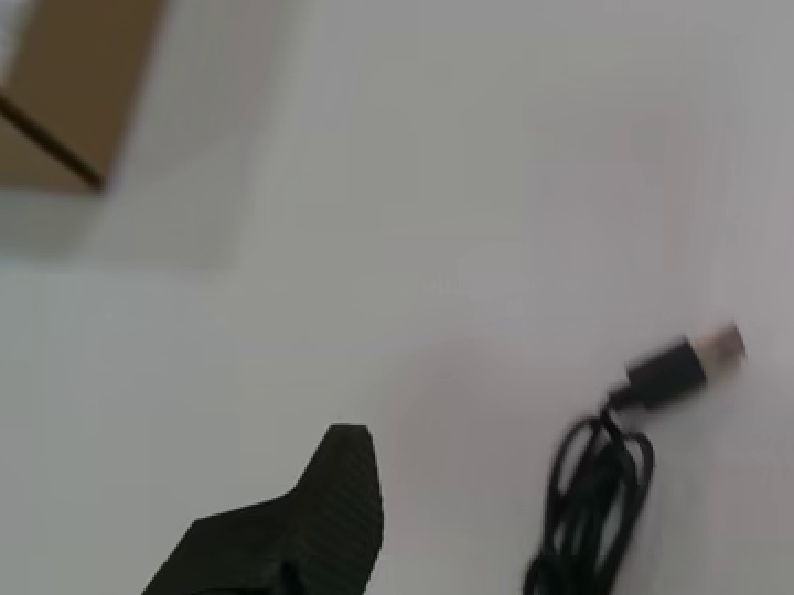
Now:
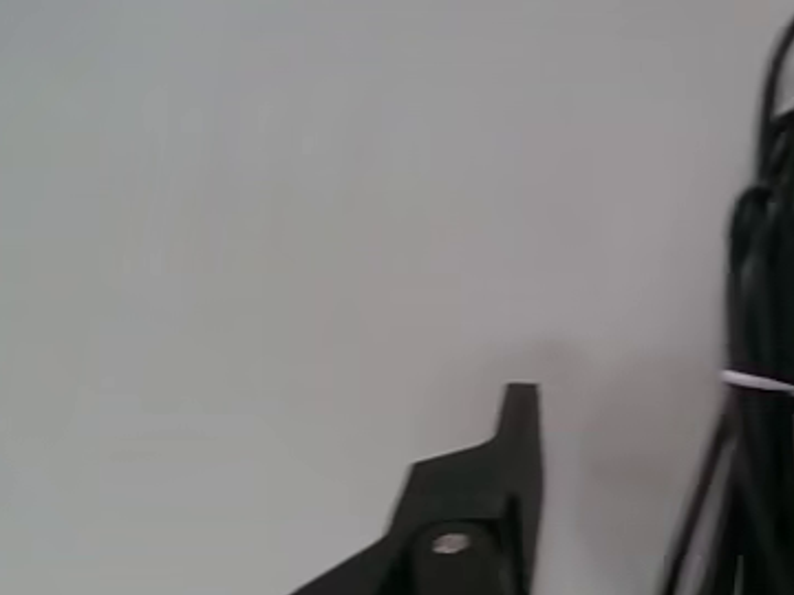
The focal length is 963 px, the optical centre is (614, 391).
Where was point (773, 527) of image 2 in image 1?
out of view
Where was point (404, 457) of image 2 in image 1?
out of view
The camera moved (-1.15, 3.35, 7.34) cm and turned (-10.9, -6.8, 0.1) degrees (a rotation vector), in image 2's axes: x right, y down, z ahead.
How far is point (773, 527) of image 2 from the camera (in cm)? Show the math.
In image 1: out of view, so can't triangulate
Depth: about 15.8 cm
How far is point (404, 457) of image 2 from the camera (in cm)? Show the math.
In image 1: out of view, so can't triangulate
Depth: about 18.5 cm
